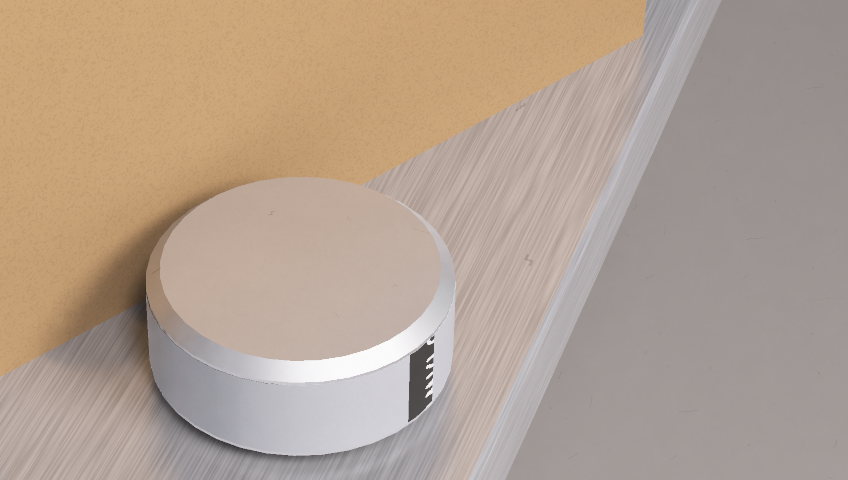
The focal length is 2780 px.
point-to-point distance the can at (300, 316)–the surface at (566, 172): 5.4 inches
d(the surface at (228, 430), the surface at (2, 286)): 2.9 inches
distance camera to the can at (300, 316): 29.3 inches
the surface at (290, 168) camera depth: 32.1 inches
